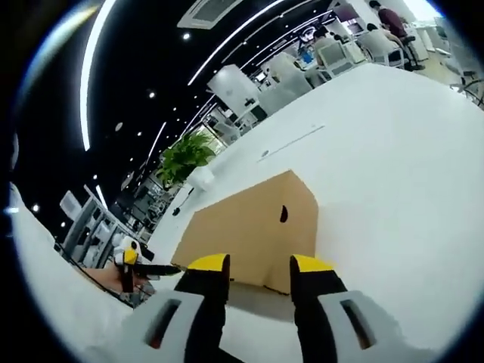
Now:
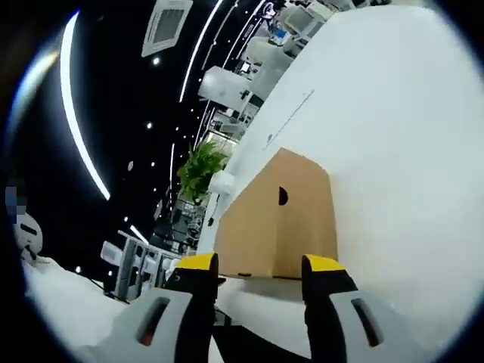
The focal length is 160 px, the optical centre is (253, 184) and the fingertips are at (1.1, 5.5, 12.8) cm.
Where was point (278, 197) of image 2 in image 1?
[280, 214]
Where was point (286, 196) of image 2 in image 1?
[286, 215]
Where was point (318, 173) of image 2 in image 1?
[312, 202]
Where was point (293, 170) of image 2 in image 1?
[295, 194]
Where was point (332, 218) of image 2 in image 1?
[314, 245]
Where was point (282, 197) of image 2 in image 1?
[283, 215]
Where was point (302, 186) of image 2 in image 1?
[299, 210]
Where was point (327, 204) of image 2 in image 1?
[313, 232]
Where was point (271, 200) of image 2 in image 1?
[270, 215]
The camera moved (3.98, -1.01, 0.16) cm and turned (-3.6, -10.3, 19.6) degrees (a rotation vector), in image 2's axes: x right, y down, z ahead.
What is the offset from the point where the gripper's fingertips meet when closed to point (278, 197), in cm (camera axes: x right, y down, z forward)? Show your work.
Match in image 1: (280, 214)
Lens distortion: small
Corrected for the turn = (280, 214) rotated by (3.6, 10.3, -19.6) degrees = (317, 189)
Parallax in x = 317 - 278 = 39 px
Pixels from centre = 317 - 253 = 64 px
Depth = (focal length * move right - pixels from centre * move ahead) / parallax = (160 * 3.98 - 64 * 0.16) / 39 = (636.8 - 10.24) / 39 = 626.56 / 39 = 16.1 cm
Right of the camera = (x - centre x) * depth / focal length = (278 - 253) * 16.1 / 160 = 2.5 cm
Down from the camera = (y - centre y) * depth / focal length = (197 - 184) * 16.1 / 160 = 1.3 cm
From the fingertips = (right, down, depth) - fingertips = (2.5, 1.3, 16.1) - (1.1, 5.5, 12.8) = (1.4, -4.2, 3.3) cm
Would closing now pinch that exact spot? no
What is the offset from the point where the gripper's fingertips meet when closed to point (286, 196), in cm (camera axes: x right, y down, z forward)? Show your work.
Match in image 1: (286, 215)
Lens distortion: small
Corrected for the turn = (286, 215) rotated by (3.6, 10.3, -19.6) degrees = (324, 188)
Parallax in x = 324 - 286 = 38 px
Pixels from centre = 324 - 253 = 71 px
Depth = (focal length * move right - pixels from centre * move ahead) / parallax = (160 * 3.98 - 71 * 0.16) / 38 = (636.8 - 11.36) / 38 = 625.44 / 38 = 16.5 cm
Right of the camera = (x - centre x) * depth / focal length = (286 - 253) * 16.5 / 160 = 3.4 cm
Down from the camera = (y - centre y) * depth / focal length = (196 - 184) * 16.5 / 160 = 1.2 cm
From the fingertips = (right, down, depth) - fingertips = (3.4, 1.2, 16.5) - (1.1, 5.5, 12.8) = (2.3, -4.3, 3.7) cm
Would closing now pinch that exact spot? no
